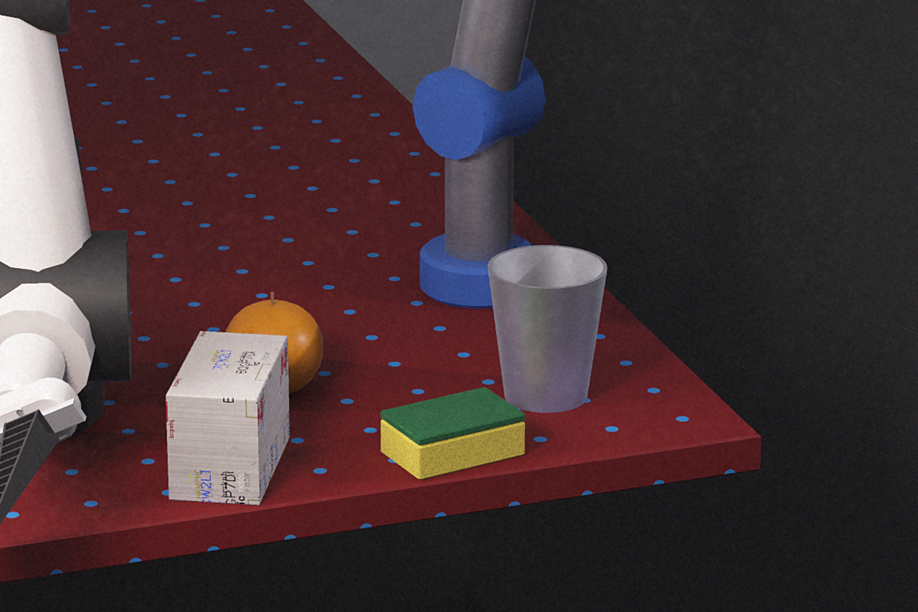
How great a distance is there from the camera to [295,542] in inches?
181.91

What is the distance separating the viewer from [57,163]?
2.517m

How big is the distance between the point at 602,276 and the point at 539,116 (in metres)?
0.253

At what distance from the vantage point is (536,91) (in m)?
2.892

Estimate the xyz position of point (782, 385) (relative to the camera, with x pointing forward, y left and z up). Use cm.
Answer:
(347.2, -31.0, -7.6)

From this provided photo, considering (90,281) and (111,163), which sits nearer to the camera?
(90,281)

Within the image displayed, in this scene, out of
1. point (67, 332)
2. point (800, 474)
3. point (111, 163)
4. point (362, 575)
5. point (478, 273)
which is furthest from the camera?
point (362, 575)

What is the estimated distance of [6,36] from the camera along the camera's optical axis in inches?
97.96

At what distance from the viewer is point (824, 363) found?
3.371m

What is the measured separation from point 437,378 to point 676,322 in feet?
3.160

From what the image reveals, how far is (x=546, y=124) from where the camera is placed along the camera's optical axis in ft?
13.166

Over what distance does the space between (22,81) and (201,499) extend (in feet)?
1.066

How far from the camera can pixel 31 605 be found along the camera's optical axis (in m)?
4.454

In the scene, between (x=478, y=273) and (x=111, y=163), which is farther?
(x=111, y=163)

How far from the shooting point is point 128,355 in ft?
8.302

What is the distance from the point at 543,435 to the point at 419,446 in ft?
0.410

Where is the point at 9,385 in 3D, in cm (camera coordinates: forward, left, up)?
(243.7, 30.3, -5.4)
